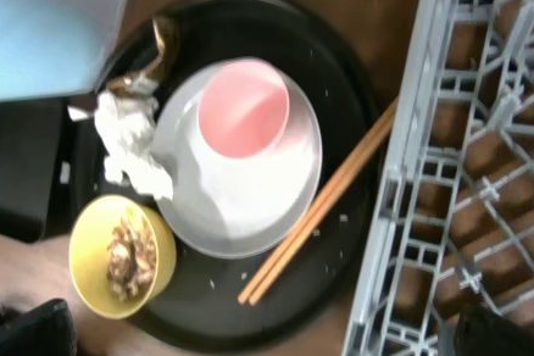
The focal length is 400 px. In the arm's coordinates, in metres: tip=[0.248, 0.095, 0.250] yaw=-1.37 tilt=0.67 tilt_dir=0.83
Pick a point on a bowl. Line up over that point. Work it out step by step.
Bowl: pixel (100, 216)
Where the gripper would land: (370, 259)
Offset right in the picture ~ -0.294 m
Offset up in the picture ~ 0.024 m
Picture right, in the arm's axes = (cos(yaw), sin(yaw)) = (cos(-1.37), sin(-1.37)) = (0.199, -0.980)
Picture up, in the arm's axes = (-sin(yaw), cos(yaw)) = (0.980, 0.199)
Move = offset right * picture right + offset up * picture up = -0.294 * (0.199, -0.980) + 0.024 * (0.980, 0.199) = (-0.035, 0.293) m
Target = tip + move = (0.248, 0.095) + (-0.035, 0.293) = (0.213, 0.388) m
Distance to move = sqrt((-0.035)**2 + 0.293**2) = 0.295 m
Lined up before the move (within 0.02 m)? 0.295 >= 0.02, so no
